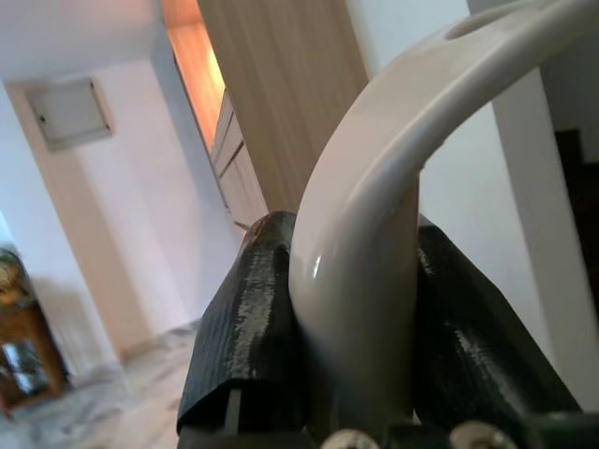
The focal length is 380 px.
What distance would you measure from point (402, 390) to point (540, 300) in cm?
94.1

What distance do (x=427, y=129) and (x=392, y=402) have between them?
0.058m

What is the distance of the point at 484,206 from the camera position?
91.0 cm

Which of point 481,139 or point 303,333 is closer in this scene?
point 303,333

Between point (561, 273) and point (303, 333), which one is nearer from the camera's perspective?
point (303, 333)

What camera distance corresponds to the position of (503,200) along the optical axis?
85.3cm

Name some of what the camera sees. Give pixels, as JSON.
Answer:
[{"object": "dustpan handle", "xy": [374, 186]}]

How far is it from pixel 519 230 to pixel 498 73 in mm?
869

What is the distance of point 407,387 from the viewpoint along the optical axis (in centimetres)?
6.5

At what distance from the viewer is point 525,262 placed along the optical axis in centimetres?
84.4

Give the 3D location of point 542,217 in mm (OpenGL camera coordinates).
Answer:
(525, 1, -824)

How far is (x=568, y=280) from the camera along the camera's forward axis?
0.848 meters

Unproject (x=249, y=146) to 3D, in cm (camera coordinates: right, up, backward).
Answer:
(-15.1, 20.9, -111.0)

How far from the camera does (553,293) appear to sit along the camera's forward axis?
0.841 meters

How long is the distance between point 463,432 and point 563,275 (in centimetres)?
95.3

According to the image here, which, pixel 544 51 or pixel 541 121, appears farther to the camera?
pixel 541 121

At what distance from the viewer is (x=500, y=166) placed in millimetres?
834

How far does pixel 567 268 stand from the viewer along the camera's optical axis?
845 mm
